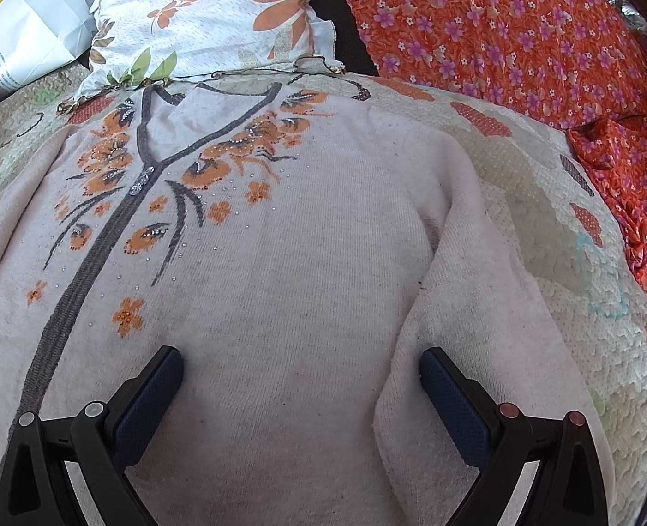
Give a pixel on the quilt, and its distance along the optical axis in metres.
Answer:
(536, 207), 0.205 metres

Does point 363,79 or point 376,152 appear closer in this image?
point 376,152

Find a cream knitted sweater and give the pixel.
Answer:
(283, 271)

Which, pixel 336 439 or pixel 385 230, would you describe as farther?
pixel 385 230

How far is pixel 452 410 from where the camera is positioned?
75mm

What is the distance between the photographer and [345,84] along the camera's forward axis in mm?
295

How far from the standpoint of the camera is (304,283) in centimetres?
12.5

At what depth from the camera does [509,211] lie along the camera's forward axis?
19.5cm

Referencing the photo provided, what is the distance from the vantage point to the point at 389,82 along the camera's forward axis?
32.2 centimetres

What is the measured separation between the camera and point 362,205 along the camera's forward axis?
0.157m

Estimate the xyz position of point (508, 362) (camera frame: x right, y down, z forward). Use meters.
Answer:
(0.075, 0.039, 0.092)

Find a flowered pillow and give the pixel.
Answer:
(214, 18)

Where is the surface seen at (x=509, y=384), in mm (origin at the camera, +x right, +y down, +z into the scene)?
(73, 46, 85)

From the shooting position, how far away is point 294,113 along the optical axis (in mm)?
223

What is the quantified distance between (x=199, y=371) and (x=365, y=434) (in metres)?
0.067

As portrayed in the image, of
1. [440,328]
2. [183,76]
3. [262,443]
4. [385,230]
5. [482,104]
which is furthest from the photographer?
[482,104]

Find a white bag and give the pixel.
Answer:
[30,32]

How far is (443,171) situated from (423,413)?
0.532 ft

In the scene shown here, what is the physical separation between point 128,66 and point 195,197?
0.351 m

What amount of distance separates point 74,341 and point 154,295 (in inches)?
1.97

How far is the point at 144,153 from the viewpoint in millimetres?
189
